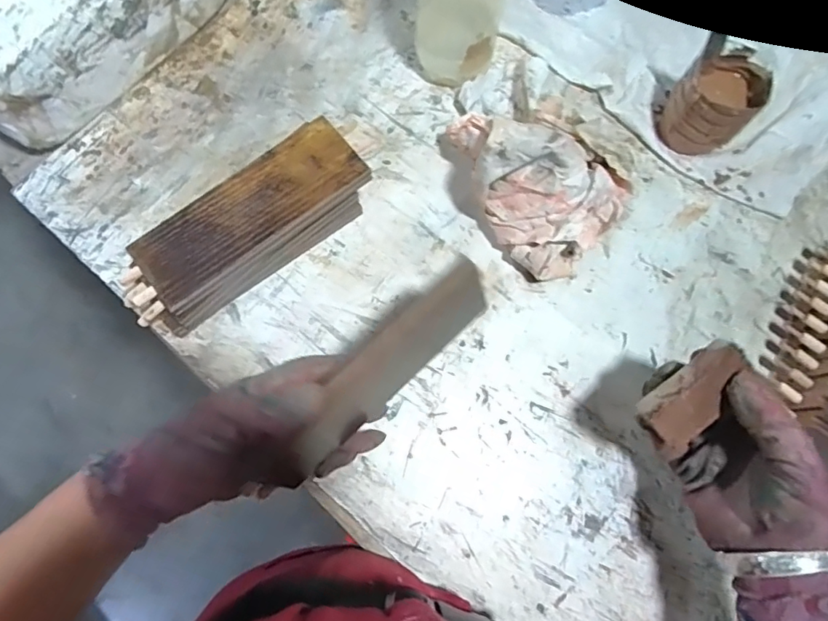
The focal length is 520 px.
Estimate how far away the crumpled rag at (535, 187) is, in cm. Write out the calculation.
Opposite edges: (459, 118), (592, 246)
Actual span ~ 14.9 cm
Apparent span = sqrt((592 - 459)**2 + (246 - 118)**2) = 185 px
Depth = focal length * actual span / apparent span = 520 * 14.9 / 185 = 41.9 cm
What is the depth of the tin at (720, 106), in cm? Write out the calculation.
Opposite edges: (668, 148), (754, 63)
Actual span ~ 10.6 cm
Apparent span = sqrt((754 - 668)**2 + (148 - 63)**2) = 121 px
Depth = focal length * actual span / apparent span = 520 * 10.6 / 121 = 45.6 cm
